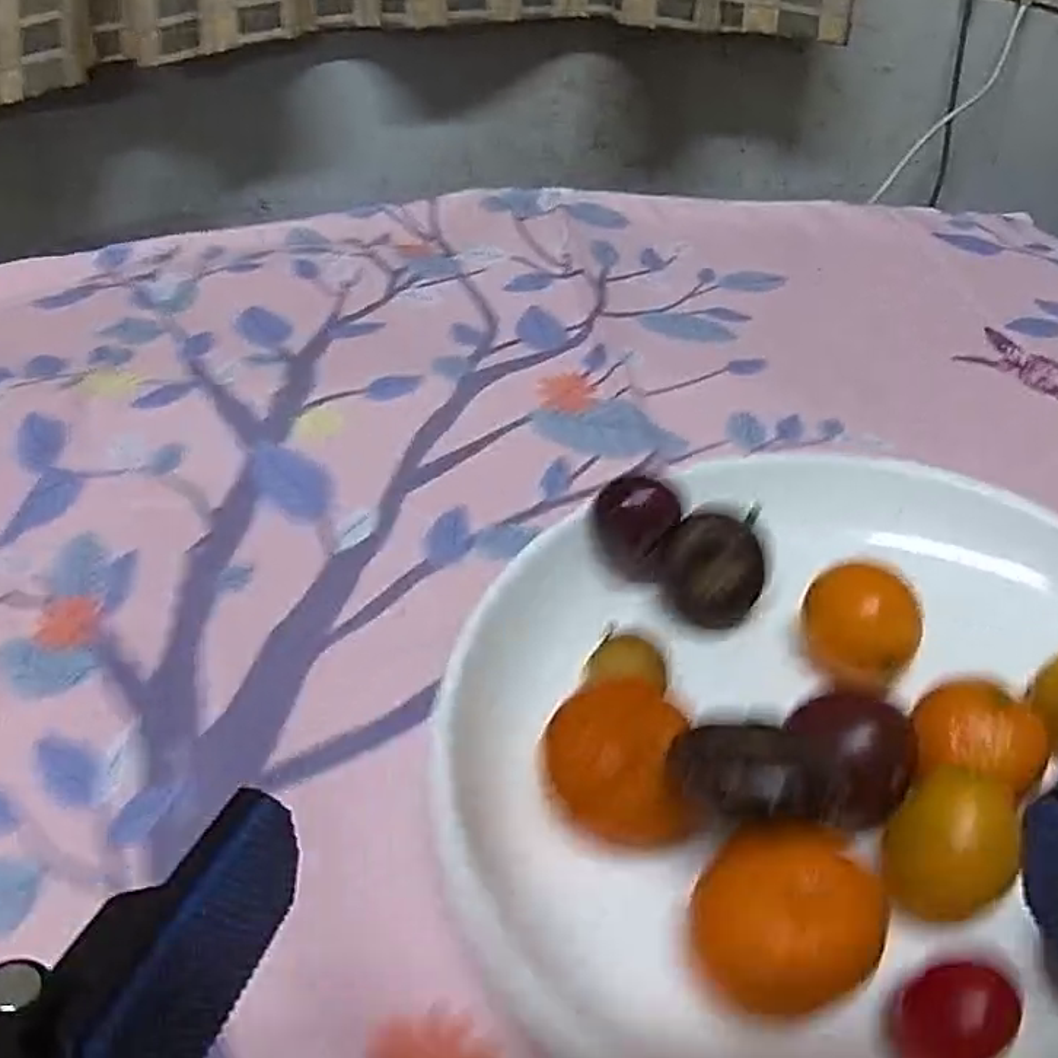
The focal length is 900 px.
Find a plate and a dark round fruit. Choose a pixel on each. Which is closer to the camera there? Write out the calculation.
Plate: pixel (576, 930), depth ≈ 19.9 cm
Dark round fruit: pixel (633, 509), depth ≈ 28.0 cm
Compare the depths: 19.9 < 28.0
Answer: plate
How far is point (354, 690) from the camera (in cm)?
26.1
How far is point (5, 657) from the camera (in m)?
0.24
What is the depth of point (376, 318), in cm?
42.4
